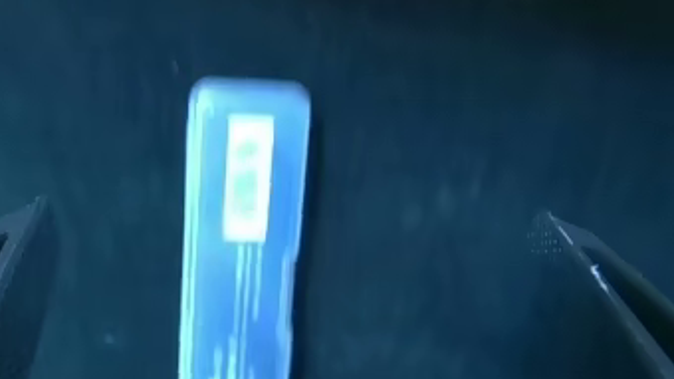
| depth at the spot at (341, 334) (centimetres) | 21.6 |
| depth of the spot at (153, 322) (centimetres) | 20.9 |
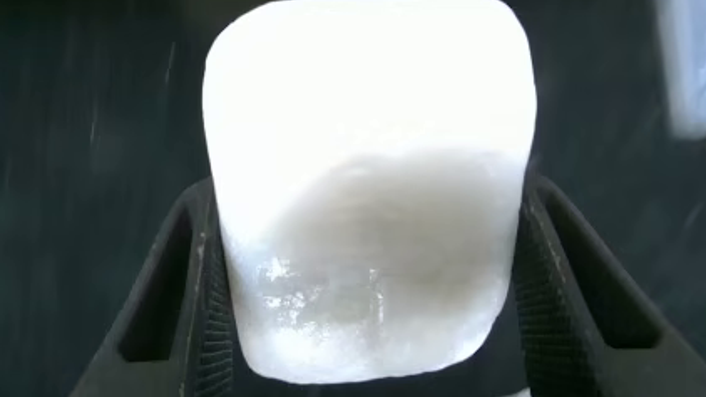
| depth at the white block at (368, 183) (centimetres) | 9.3 |
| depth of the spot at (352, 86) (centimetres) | 8.8 |
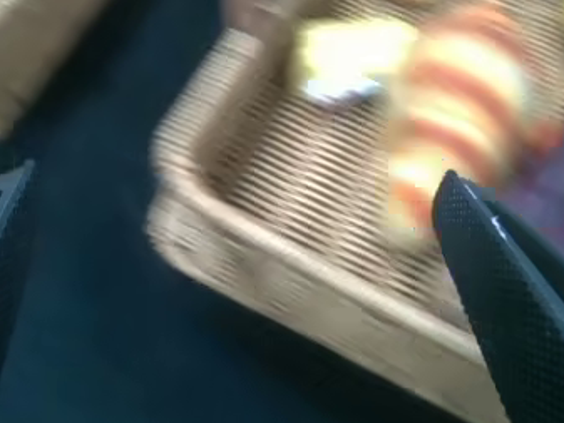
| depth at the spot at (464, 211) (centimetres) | 12.3 |
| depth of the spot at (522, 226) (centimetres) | 11.3 |
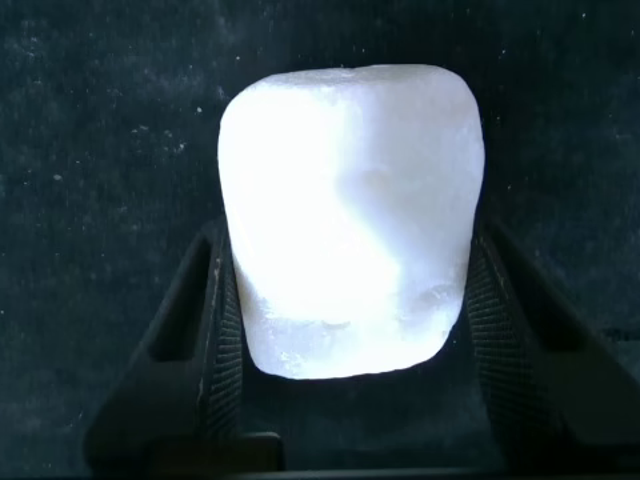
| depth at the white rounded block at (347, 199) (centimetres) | 9.7 |
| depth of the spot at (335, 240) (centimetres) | 10.2 |
